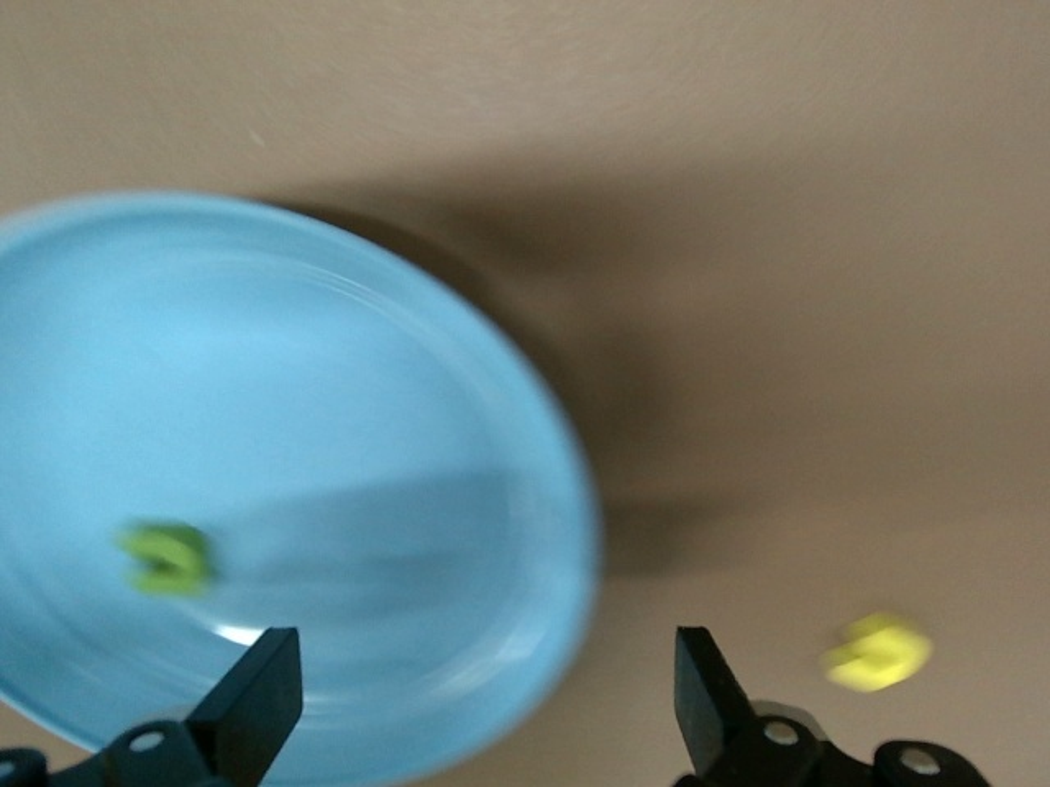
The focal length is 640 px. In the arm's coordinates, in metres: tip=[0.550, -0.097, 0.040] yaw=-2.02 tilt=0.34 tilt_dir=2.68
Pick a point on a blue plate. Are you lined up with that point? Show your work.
Blue plate: at (227, 368)
Going straight down, the gripper lands at: (496, 549)
Error right in the image ≈ -0.073 m
Error up in the image ≈ 0.060 m
Image right, in the arm's axes = (cos(yaw), sin(yaw)) = (cos(-2.02), sin(-2.02)) = (-0.434, -0.901)
Image up, in the arm's axes = (-sin(yaw), cos(yaw)) = (0.901, -0.434)
Move = error right × image right + error up × image up = -0.073 × (-0.434, -0.901) + 0.060 × (0.901, -0.434) = (0.086, 0.040) m
New position = tip + move = (0.550, -0.097) + (0.086, 0.040) = (0.636, -0.057) m
Length of the move = √(0.086² + 0.040²) = 0.095 m
Lined up (within 0.02 m)? 0.095 ≥ 0.02, so no
